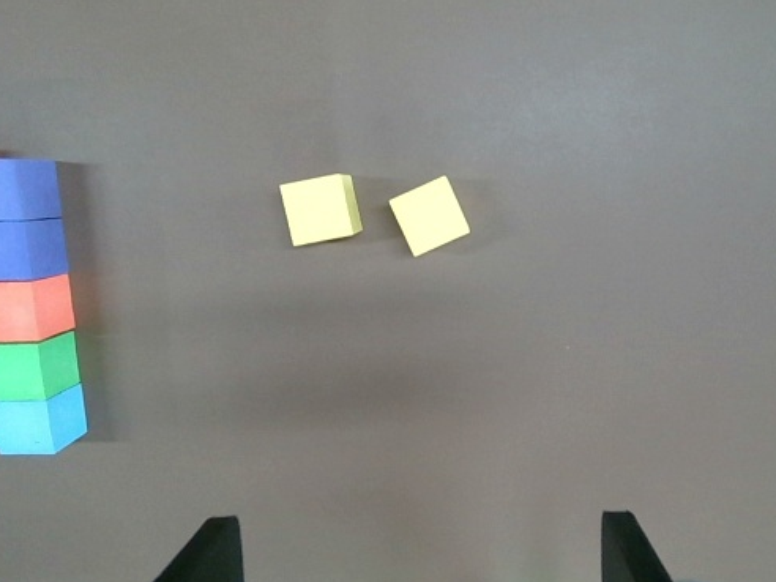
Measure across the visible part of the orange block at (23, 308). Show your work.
Physical size ≈ 6.1 cm
Opposite edges: (21, 283), (27, 341)
Size in the image = √((27 − 21)² + (341 − 283)²) = 58 px
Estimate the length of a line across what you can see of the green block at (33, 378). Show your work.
Physical size ≈ 6.2 cm
Opposite edges: (28, 342), (37, 400)
Size in the image = √((37 − 28)² + (400 − 342)²) = 59 px
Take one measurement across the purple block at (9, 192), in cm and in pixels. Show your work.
Physical size ≈ 5.9 cm
Opposite edges: (9, 160), (9, 220)
Size in the image = 220 − 160 = 60 px
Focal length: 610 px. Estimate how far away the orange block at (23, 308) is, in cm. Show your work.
Depth = focal length × physical size ÷ size in the image = 610 × 6.1 ÷ 58 = 64.2 cm
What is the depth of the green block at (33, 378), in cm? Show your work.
Depth = focal length × physical size ÷ size in the image = 610 × 6.2 ÷ 59 = 64.1 cm
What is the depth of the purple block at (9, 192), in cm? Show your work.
Depth = focal length × physical size ÷ size in the image = 610 × 5.9 ÷ 60 = 60.0 cm
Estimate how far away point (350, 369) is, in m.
0.689
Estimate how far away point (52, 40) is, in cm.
62.7
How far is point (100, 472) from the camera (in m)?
0.716
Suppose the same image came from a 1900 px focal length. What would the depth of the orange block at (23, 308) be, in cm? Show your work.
Depth = focal length × physical size ÷ size in the image = 1900 × 6.1 ÷ 58 = 199.8 cm
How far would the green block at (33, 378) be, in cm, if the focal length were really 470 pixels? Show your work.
Depth = focal length × physical size ÷ size in the image = 470 × 6.2 ÷ 59 = 49.4 cm
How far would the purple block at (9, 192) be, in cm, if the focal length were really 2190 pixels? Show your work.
Depth = focal length × physical size ÷ size in the image = 2190 × 5.9 ÷ 60 = 215.3 cm
